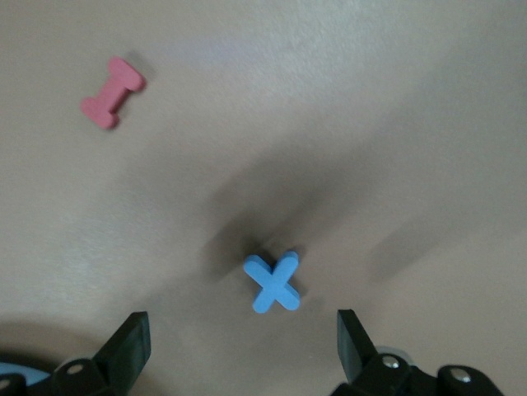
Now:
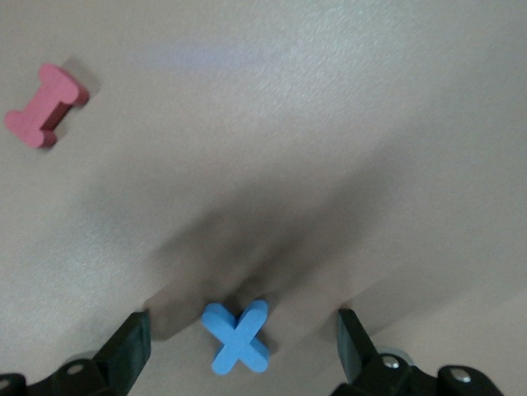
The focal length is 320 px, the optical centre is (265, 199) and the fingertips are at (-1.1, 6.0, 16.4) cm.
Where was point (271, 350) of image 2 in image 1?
[302, 291]
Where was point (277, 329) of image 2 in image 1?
[307, 274]
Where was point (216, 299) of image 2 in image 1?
[254, 250]
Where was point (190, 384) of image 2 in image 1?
[235, 322]
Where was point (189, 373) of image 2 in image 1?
[234, 312]
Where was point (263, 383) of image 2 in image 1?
[297, 319]
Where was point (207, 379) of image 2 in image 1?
[249, 317]
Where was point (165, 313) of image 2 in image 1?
[212, 261]
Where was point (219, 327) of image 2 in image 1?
[258, 273]
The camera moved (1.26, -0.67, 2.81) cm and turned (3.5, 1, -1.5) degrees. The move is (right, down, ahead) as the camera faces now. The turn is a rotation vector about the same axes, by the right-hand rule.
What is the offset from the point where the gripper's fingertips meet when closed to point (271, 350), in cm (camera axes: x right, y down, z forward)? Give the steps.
Match in image 1: (302, 291)
Lens distortion: small
With the camera's turn undone = (302, 291) rotated by (-3.5, -1, 1.5) degrees = (294, 313)
Shift in y = 313 - 350 = -37 px
Pixels from centre = 313 - 199 = 114 px
Depth = (focal length · move down - pixels from centre · move ahead) / shift = (320 · (-0.67) - 114 · 2.81) / (-37) = (-214.4 - 320.34) / (-37) = -534.74 / (-37) = 14.5 cm
Right of the camera = (x - centre x) · depth / focal length = (271 - 265) · 14.5 / 320 = 0.3 cm
Down from the camera = (y - centre y) · depth / focal length = (350 - 199) · 14.5 / 320 = 6.8 cm
Offset = (right, down, depth) - fingertips = (0.3, 6.8, 14.5) - (-1.1, 6.0, 16.4) = (1.4, 0.8, -1.9) cm
Is that point where the fingertips would close? yes
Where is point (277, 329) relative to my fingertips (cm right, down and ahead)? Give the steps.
Match in image 1: (307, 274)
Lens distortion: small
With the camera's turn undone = (307, 274) rotated by (-3.5, -1, 1.5) degrees = (300, 296)
Shift in y = 296 - 329 = -33 px
Pixels from centre = 296 - 199 = 97 px
Depth = (focal length · move down - pixels from centre · move ahead) / shift = (320 · (-0.67) - 97 · 2.81) / (-33) = (-214.4 - 272.57) / (-33) = -486.97 / (-33) = 14.8 cm
Right of the camera = (x - centre x) · depth / focal length = (277 - 265) · 14.8 / 320 = 0.6 cm
Down from the camera = (y - centre y) · depth / focal length = (329 - 199) · 14.8 / 320 = 6.0 cm
Offset = (right, down, depth) - fingertips = (0.6, 6.0, 14.8) - (-1.1, 6.0, 16.4) = (1.7, 0.0, -1.6) cm
Is that point where the fingertips would close? yes
